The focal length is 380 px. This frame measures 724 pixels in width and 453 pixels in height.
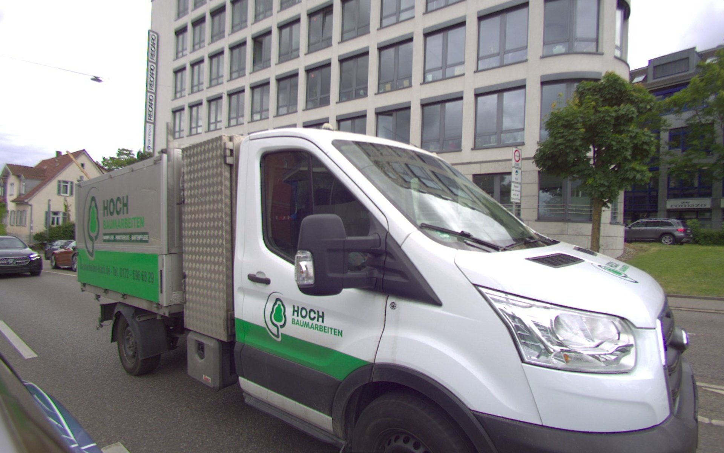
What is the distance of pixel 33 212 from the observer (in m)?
44.1

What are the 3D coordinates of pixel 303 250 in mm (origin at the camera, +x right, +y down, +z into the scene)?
(-543, 258, 3878)

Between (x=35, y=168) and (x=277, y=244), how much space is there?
237ft

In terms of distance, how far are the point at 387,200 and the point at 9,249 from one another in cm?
1689

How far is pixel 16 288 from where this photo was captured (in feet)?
33.7

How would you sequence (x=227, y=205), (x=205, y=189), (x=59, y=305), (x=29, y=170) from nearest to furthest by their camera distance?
1. (x=227, y=205)
2. (x=205, y=189)
3. (x=59, y=305)
4. (x=29, y=170)

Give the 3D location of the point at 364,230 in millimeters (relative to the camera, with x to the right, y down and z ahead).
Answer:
(53, 37, 2612)

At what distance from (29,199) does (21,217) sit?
3.38 metres

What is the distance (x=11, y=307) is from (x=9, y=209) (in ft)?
185

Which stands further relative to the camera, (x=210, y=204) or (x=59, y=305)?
(x=59, y=305)

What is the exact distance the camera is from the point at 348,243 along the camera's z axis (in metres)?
2.47

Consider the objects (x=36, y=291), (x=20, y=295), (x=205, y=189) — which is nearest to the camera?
(x=205, y=189)

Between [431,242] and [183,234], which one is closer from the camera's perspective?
[431,242]

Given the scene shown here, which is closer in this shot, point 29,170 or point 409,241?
point 409,241

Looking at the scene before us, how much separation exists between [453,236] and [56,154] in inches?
2587

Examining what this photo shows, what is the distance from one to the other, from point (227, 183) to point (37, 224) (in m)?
55.8

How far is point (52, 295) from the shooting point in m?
9.13

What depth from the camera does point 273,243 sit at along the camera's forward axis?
3452 millimetres

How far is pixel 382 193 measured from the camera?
149 inches

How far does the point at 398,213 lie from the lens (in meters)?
3.65

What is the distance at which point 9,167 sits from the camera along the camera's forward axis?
4805 centimetres

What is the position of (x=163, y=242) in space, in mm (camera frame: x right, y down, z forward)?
(-1688, 144, 3298)

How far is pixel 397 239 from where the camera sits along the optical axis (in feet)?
9.10
